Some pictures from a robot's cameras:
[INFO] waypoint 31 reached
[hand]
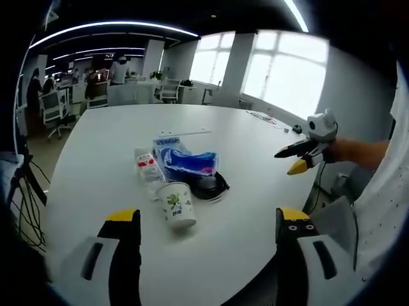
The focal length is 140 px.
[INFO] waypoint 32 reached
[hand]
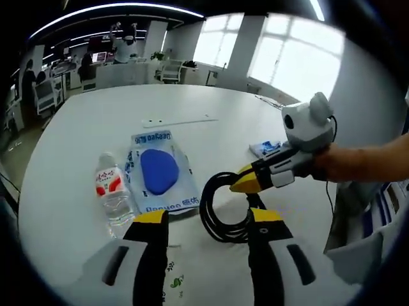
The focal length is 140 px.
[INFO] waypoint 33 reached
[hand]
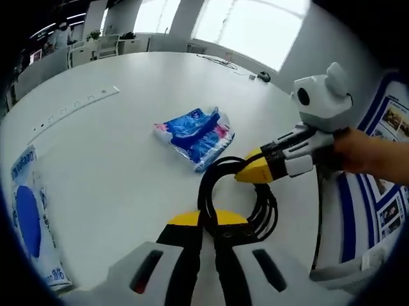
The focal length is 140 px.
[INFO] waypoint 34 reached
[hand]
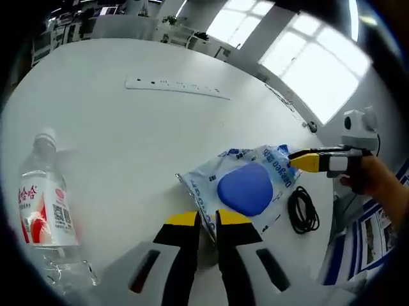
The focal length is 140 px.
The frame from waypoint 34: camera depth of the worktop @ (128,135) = 0.15 meters.
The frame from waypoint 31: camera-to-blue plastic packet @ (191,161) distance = 0.35 meters.
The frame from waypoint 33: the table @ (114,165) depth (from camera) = 0.15 meters.
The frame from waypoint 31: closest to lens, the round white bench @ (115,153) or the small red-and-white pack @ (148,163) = The small red-and-white pack.
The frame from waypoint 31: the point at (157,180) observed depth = 0.28 meters.
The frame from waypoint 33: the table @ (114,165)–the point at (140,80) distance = 0.32 meters.
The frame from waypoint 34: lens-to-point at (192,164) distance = 0.17 meters.
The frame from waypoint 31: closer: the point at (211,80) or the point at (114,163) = The point at (114,163).
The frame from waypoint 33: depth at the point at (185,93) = 0.35 meters.
